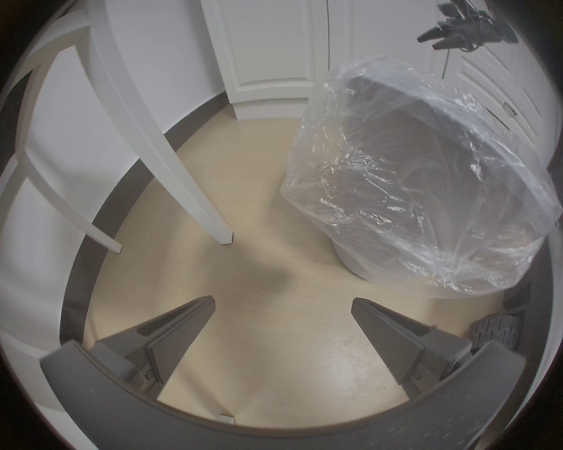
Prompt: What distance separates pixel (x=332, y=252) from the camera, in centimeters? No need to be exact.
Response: 26 centimeters.

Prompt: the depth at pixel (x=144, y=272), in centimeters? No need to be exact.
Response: About 27 centimeters from the camera.

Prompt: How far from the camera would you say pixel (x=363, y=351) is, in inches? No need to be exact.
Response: The depth is 7 inches.

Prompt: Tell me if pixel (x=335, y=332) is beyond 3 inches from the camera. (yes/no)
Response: Yes

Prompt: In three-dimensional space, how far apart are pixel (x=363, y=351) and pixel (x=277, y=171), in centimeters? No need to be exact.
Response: 41 centimeters

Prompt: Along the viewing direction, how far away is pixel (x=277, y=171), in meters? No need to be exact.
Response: The camera is 0.38 meters from pixel (x=277, y=171).

